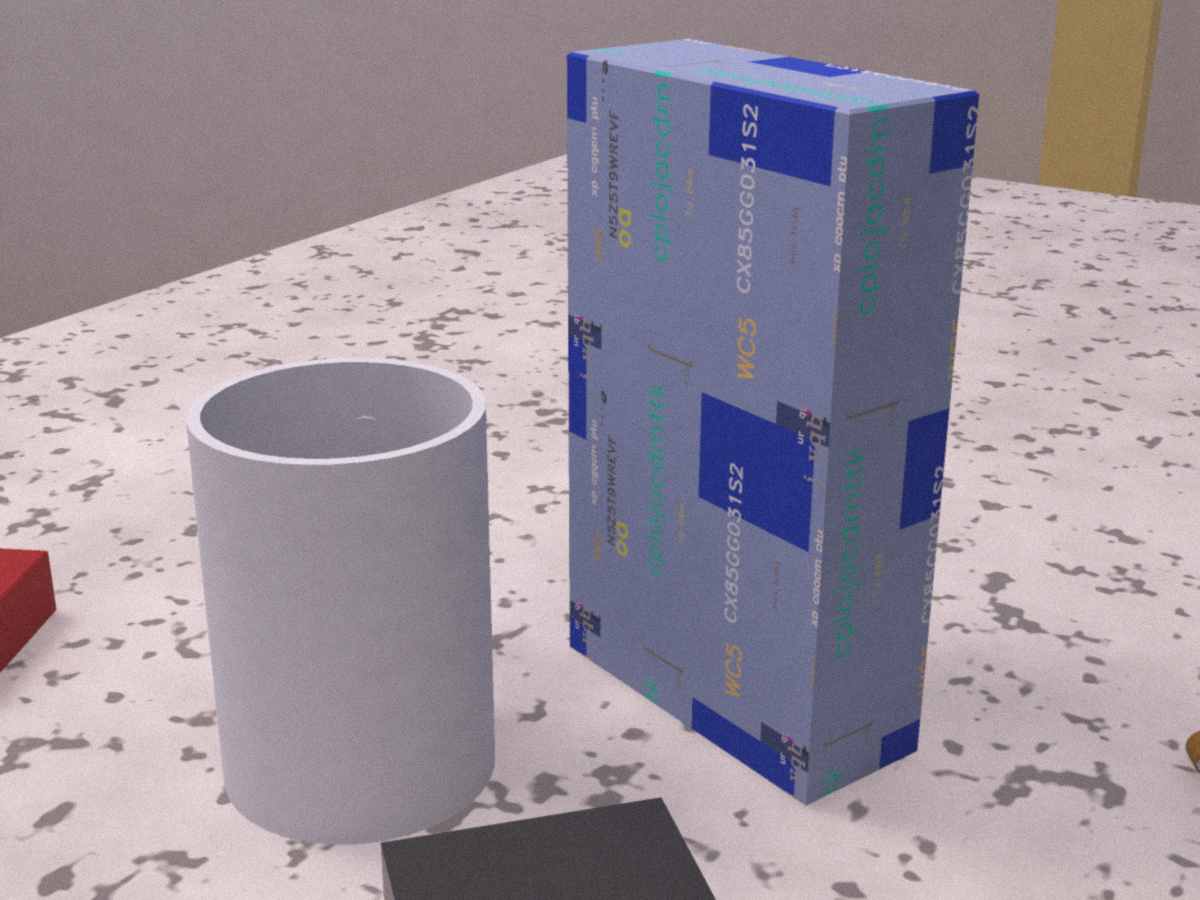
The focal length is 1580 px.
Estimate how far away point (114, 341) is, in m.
0.700
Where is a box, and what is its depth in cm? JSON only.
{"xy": [762, 392], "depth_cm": 35.7}
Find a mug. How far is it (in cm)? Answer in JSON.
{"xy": [347, 594], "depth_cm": 34.1}
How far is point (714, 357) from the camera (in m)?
0.368
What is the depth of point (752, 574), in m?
0.375
